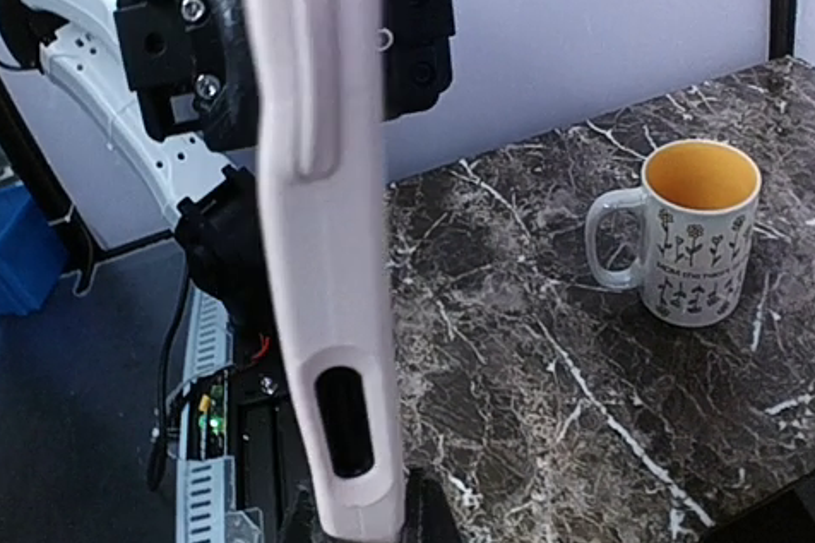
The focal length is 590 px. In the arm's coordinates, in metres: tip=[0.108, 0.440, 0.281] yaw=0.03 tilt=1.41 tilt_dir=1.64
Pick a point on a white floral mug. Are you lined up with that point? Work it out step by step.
White floral mug: pixel (682, 232)
Going straight down, the gripper lands: below the picture
Error right in the picture ≈ 0.171 m
Error up in the picture ≈ 0.229 m
Picture right, in the arm's axes = (cos(yaw), sin(yaw)) = (cos(0.03), sin(0.03)) = (1.000, 0.030)
Picture up, in the arm's axes = (-sin(yaw), cos(yaw)) = (-0.030, 1.000)
Move = error right * picture right + error up * picture up = 0.171 * (1.000, 0.030) + 0.229 * (-0.030, 1.000) = (0.164, 0.234) m
Goal = tip + move = (0.108, 0.440) + (0.164, 0.234) = (0.272, 0.674) m
Length of the move = sqrt(0.164^2 + 0.234^2) = 0.286 m
Lined up (within 0.02 m)? 0.286 >= 0.02, so no
